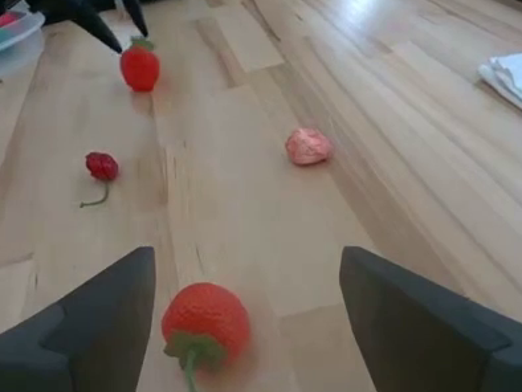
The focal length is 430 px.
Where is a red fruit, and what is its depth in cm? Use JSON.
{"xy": [139, 60], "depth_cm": 41.2}
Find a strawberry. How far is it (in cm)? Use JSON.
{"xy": [207, 318], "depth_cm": 18.7}
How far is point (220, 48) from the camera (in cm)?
47.3
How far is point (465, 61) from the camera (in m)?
0.364
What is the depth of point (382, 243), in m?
0.237
